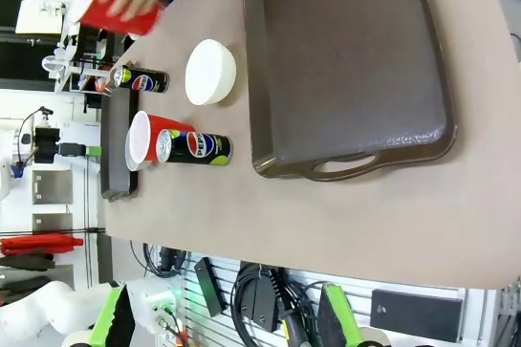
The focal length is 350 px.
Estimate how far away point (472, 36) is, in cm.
24.7
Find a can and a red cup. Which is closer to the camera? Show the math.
Can: pixel (176, 146), depth ≈ 50.8 cm
Red cup: pixel (144, 130), depth ≈ 60.8 cm
Compare the depths: 50.8 < 60.8
Answer: can
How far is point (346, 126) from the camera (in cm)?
38.2
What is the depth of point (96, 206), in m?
4.037
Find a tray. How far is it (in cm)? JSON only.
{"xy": [348, 80], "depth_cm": 37.4}
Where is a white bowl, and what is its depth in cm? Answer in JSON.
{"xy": [210, 68], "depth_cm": 53.4}
